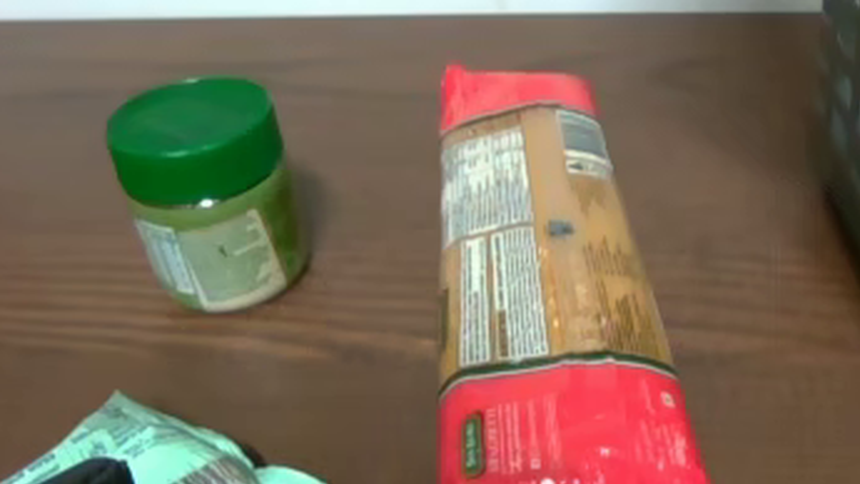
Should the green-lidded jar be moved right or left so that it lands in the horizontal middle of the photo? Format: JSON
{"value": "right"}

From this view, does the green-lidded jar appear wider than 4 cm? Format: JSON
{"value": true}

